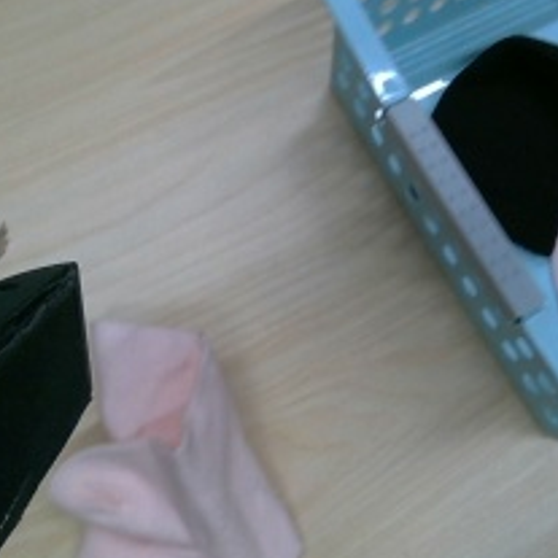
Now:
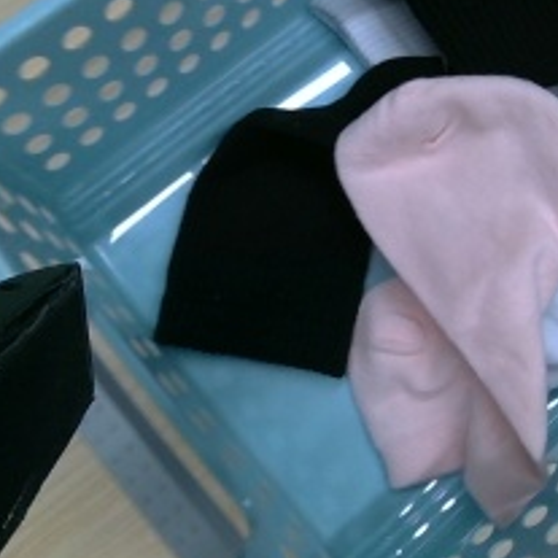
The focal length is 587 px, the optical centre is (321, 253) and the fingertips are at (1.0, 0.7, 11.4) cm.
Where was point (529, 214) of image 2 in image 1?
out of view
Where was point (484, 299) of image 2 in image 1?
out of view
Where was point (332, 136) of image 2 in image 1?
out of view
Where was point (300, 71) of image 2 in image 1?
[535, 22]
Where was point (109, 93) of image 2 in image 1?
out of view
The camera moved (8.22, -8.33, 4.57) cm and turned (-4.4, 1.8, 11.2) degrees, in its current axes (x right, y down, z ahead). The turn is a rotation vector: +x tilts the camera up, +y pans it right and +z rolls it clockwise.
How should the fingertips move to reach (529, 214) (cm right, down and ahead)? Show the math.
Match in image 1: out of view, so can't triangulate
Estimated depth ≈ 20.1 cm
Right of the camera = (x − centre x) × depth / focal length = (529 − 321) × 20.1 / 587 = 7.1 cm
Down from the camera = (y − centre y) × depth / focal length = (214 − 253) × 20.1 / 587 = -1.3 cm
From the fingertips = (right, down, depth) − fingertips = (7.1, -1.3, 20.1) − (1.0, 0.7, 11.4) = (6.1, -2.0, 8.7) cm
If I closed now, would that point be between the fingertips? no
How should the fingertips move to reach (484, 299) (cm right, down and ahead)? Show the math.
Match in image 1: out of view, so can't triangulate
Estimated depth ≈ 19.5 cm
Right of the camera = (x − centre x) × depth / focal length = (484 − 321) × 19.5 / 587 = 5.4 cm
Down from the camera = (y − centre y) × depth / focal length = (299 − 253) × 19.5 / 587 = 1.5 cm
From the fingertips = (right, down, depth) − fingertips = (5.4, 1.5, 19.5) − (1.0, 0.7, 11.4) = (4.4, 0.8, 8.1) cm
If I closed now, would that point be between the fingertips? no
